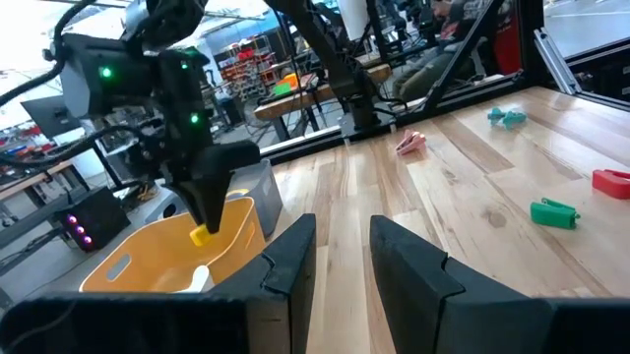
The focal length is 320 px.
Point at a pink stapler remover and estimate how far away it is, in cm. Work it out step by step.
Pixel: (414, 141)
Opposite edges: (405, 154), (417, 132)
Span in the image = √((417 - 405)² + (154 - 132)²) = 25 px
Real span ≈ 4.7 cm
Distance = focal length · real span / span in the image = 320 · 4.7 / 25 = 60.2 cm
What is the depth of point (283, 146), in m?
0.845
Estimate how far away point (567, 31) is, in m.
0.771
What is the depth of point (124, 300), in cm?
3.6
